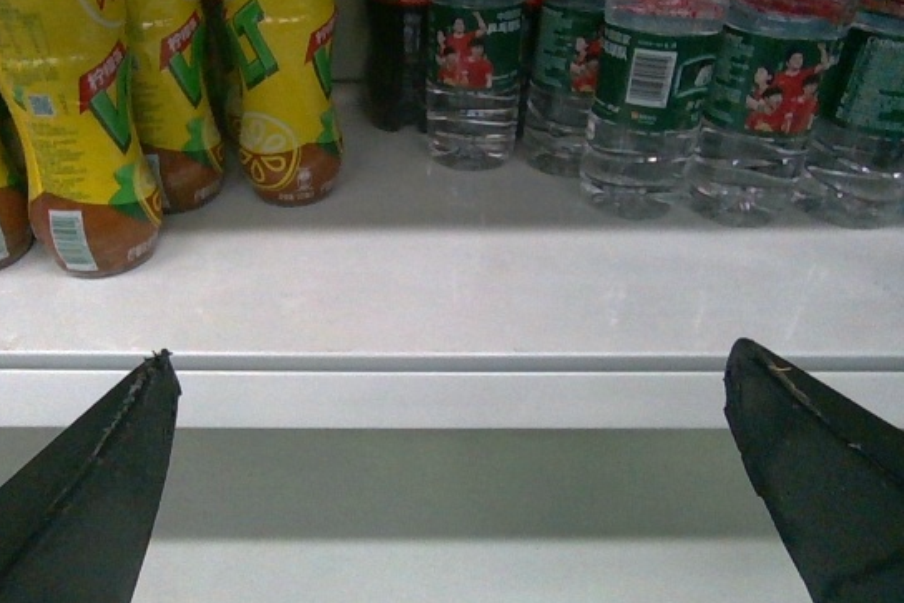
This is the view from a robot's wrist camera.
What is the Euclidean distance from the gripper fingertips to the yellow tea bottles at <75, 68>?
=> 269 mm
